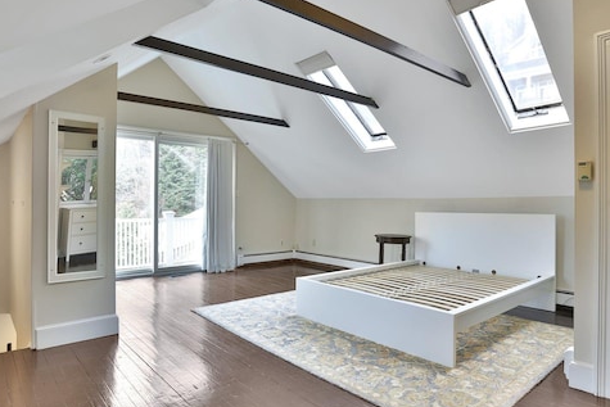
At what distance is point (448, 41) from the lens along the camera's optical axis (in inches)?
137

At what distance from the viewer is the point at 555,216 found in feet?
14.0

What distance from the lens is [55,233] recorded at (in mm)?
3192

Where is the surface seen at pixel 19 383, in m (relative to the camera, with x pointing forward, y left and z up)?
(2.53, 1.91, -1.20)

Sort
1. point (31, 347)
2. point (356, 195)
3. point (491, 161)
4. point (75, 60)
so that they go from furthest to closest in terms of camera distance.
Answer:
1. point (356, 195)
2. point (491, 161)
3. point (31, 347)
4. point (75, 60)

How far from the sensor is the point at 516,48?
344 centimetres

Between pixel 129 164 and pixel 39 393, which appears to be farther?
pixel 129 164

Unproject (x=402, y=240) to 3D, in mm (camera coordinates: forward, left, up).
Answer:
(5370, -1372, -525)

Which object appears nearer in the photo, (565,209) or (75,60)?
(75,60)

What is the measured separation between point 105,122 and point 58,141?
42 cm

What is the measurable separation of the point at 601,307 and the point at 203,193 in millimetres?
5632

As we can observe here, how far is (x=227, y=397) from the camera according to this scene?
2351 millimetres

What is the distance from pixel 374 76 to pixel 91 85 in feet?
9.25

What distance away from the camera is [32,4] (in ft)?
3.59

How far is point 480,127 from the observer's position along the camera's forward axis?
412cm

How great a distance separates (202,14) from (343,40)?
5.34ft

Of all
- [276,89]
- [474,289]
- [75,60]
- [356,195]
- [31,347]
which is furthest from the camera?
[356,195]

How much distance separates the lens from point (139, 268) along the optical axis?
6.03m

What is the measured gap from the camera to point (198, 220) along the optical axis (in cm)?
662

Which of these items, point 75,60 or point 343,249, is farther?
point 343,249

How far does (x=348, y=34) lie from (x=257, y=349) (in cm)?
250

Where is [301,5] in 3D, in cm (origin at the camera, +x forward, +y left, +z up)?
(231, 2, 120)

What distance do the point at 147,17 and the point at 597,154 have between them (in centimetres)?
281
